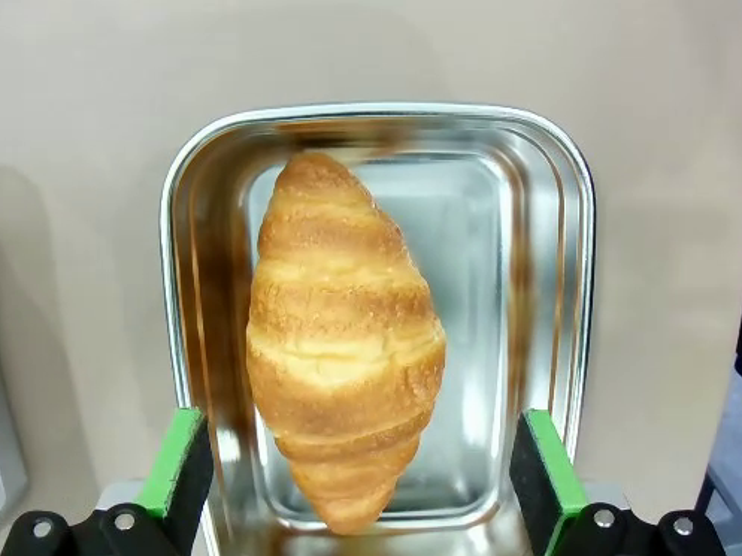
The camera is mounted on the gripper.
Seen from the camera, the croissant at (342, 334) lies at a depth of 6.4 inches.
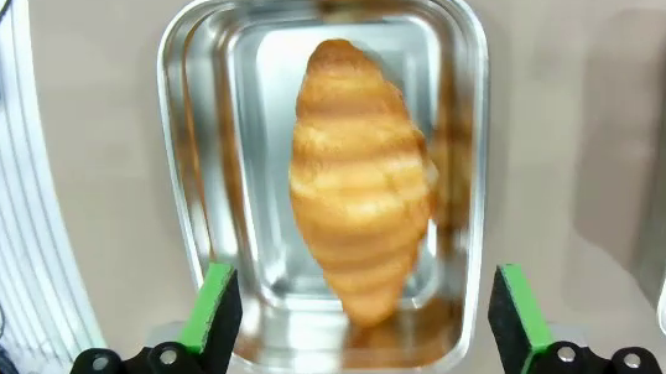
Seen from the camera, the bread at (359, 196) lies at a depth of 7.2 inches.
